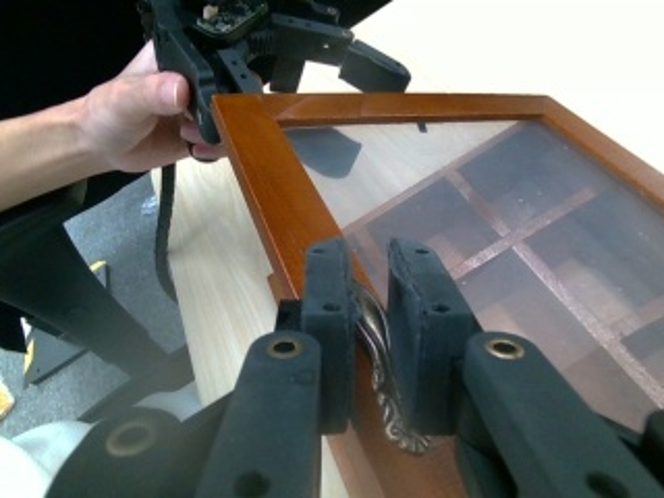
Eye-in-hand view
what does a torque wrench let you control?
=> it lets you control how tightly a bolt or nut gets turned.
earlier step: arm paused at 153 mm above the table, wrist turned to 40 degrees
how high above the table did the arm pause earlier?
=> it paused at 153 mm above the table.
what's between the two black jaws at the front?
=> an ornate metal handle on the wooden frame is between them.
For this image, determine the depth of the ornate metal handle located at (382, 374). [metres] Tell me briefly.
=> About 0.099 m from the camera.
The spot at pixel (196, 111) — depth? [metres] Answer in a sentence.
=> It's about 0.219 m away.
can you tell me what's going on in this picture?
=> a black gripper is lined up with the metal handle on a wooden box with a clear top and dividers inside, while a person's hand holds another black device near the far corner.
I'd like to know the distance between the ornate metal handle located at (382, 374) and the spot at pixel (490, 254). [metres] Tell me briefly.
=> roughly 0.102 m
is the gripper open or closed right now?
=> slightly open
